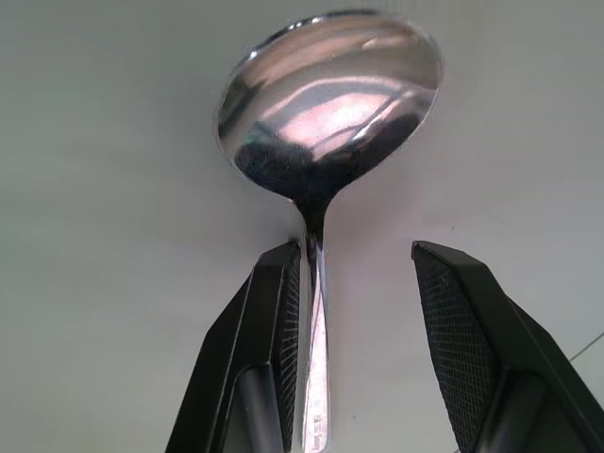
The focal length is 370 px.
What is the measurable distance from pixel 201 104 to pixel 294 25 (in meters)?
0.025

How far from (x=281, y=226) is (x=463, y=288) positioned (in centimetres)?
4.8

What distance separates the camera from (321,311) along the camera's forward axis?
4.10 inches

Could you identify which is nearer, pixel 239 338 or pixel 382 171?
pixel 239 338

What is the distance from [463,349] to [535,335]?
0.48 inches

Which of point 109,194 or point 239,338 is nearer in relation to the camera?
point 239,338

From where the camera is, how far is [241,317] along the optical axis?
0.067 meters

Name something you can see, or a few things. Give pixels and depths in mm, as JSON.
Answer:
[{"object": "metal spoon", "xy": [326, 112], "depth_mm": 83}]

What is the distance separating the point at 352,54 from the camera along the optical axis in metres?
0.077

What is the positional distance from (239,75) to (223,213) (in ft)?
0.118

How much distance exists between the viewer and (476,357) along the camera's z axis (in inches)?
2.51

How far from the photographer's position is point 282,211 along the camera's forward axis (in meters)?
0.099

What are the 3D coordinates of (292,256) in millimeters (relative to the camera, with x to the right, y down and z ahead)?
(-1, 7, 86)

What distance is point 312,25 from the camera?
0.072m

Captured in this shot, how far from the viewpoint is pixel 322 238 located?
99 mm

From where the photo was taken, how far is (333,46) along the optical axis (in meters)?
0.075

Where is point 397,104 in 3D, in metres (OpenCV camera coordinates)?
(0.023, -0.028, 0.085)
